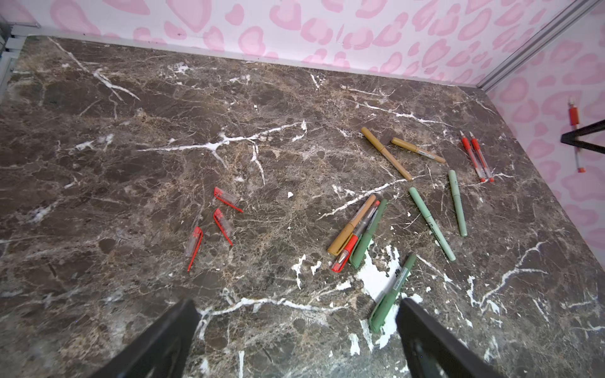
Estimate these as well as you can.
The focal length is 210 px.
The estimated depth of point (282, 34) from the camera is 0.453 m.
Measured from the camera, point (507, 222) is 0.467 m away.
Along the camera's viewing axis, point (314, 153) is 0.391 m out.
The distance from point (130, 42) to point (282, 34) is 0.285 m.
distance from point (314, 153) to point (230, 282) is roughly 0.241 m
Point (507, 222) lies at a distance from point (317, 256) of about 0.463 m.
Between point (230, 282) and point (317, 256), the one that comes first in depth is point (230, 282).
